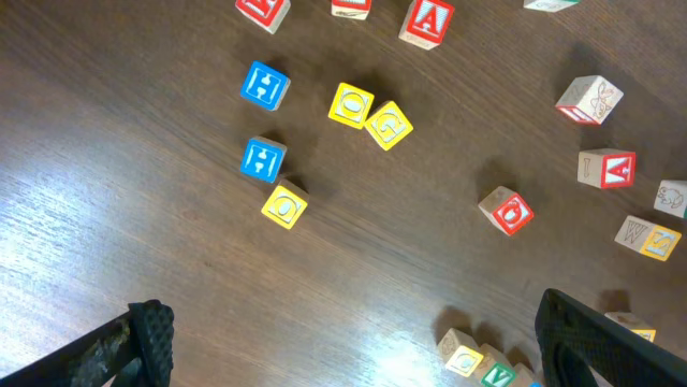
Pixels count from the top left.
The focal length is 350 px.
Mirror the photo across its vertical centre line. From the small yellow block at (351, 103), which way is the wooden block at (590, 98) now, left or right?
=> left
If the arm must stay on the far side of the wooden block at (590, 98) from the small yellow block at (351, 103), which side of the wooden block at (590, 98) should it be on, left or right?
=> right
